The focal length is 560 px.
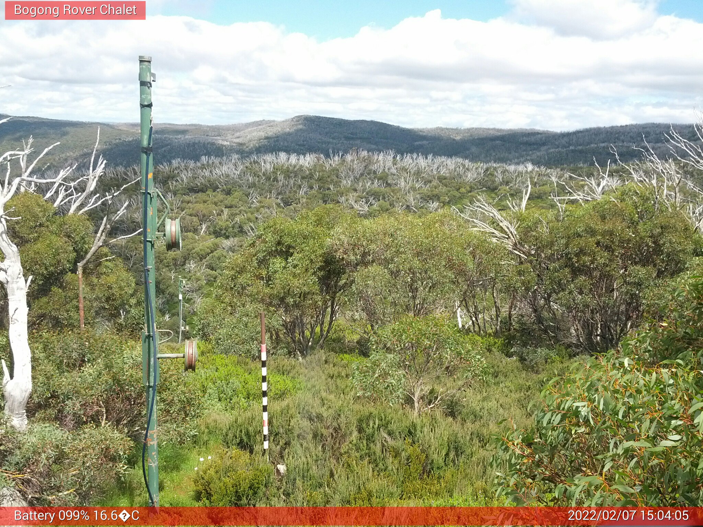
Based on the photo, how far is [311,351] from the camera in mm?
19406

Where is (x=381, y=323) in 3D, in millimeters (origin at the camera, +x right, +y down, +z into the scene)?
(925, 1813, 17109)

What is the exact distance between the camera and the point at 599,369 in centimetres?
393

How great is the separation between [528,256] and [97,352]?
1434 centimetres

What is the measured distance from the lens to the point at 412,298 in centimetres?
1734

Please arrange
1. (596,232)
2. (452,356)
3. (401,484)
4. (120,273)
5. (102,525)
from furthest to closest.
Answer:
1. (120,273)
2. (596,232)
3. (452,356)
4. (401,484)
5. (102,525)

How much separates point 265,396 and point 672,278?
1222 centimetres

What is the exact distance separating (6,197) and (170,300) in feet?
106

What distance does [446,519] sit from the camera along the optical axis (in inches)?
241

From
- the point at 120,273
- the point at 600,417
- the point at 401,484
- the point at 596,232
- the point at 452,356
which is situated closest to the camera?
the point at 600,417

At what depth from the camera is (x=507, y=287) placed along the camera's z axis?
19.7 metres

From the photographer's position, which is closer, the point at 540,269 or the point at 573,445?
the point at 573,445

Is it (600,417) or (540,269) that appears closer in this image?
(600,417)

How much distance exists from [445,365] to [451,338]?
1.90 ft

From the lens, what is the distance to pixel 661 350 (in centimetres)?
425

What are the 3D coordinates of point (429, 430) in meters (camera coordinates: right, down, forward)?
(1.26, 2.67, 9.00)

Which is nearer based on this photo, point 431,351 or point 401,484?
point 401,484

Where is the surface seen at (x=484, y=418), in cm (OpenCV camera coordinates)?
(275, 319, 1161)

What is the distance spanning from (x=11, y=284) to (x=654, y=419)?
355 inches

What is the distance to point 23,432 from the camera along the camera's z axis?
22.1ft

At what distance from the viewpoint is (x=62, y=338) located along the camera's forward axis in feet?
30.3

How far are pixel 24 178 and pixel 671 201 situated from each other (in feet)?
56.4

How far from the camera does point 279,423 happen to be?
9531 mm
